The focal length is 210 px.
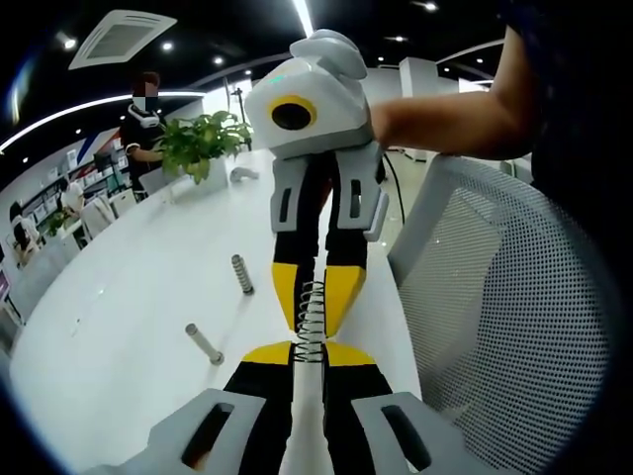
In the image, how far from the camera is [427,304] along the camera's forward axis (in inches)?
8.80

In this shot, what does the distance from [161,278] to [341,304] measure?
34.6cm

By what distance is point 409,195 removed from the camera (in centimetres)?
235.2

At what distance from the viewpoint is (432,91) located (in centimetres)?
278.0

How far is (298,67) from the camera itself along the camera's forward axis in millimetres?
89

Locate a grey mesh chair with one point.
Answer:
[503, 296]

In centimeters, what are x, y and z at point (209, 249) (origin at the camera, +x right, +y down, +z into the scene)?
(-19.7, 0.8, 36.7)

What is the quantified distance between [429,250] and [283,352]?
230 millimetres

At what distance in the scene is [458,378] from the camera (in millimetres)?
140

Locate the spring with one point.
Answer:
[308, 317]

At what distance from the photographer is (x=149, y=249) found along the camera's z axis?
40.4 cm

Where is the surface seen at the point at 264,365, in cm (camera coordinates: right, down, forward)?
(-2.0, 5.0, 7.6)

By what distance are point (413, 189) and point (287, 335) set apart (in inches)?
110.86

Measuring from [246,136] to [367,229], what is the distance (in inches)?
32.15

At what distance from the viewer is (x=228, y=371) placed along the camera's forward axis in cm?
17.0

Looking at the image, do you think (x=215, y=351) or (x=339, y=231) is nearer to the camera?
(x=339, y=231)

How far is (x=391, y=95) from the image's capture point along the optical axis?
11.679 feet

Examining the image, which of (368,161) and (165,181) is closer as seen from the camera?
(368,161)

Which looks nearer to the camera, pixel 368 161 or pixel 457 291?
pixel 368 161
